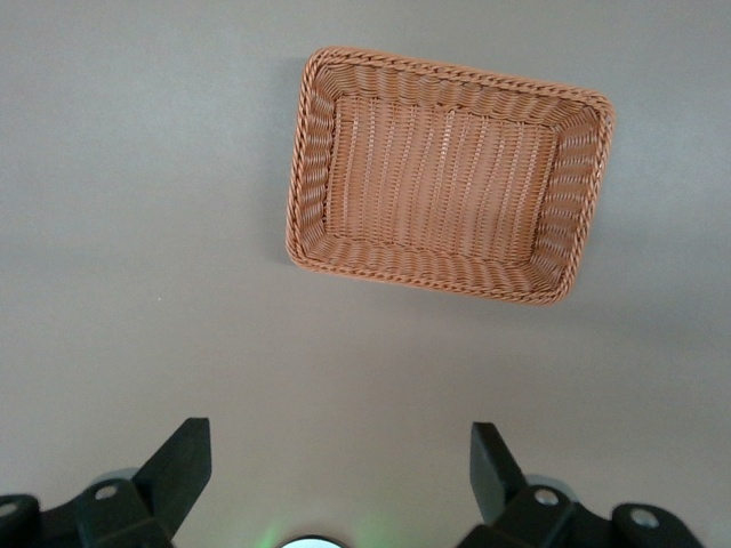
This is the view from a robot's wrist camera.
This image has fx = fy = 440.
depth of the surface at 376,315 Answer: About 0.594 metres.
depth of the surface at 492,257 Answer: About 0.577 metres.
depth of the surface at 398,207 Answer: About 0.561 metres.
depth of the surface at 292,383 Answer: About 0.615 metres.
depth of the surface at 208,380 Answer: About 0.613 metres.
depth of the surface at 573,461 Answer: About 0.648 metres.
